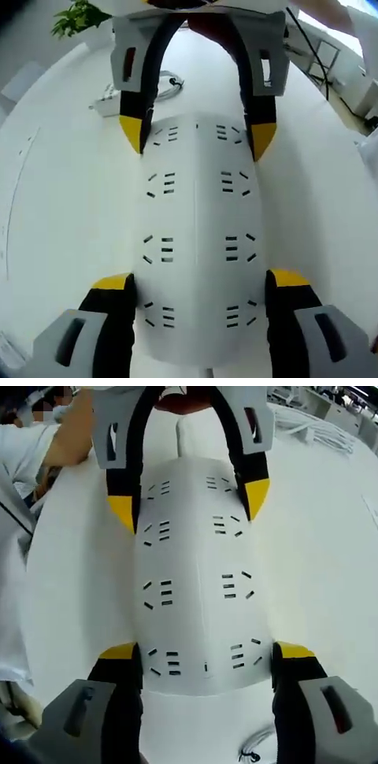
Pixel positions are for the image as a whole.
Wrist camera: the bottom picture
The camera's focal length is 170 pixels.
Work out how far the strip at (195, 598) is from the camera's viewpoint. (in inches) Leave out the unit.
4.0
Give your best guess for how wide the strip at (195, 598) is. (in inches) Leave out the unit.
3.4
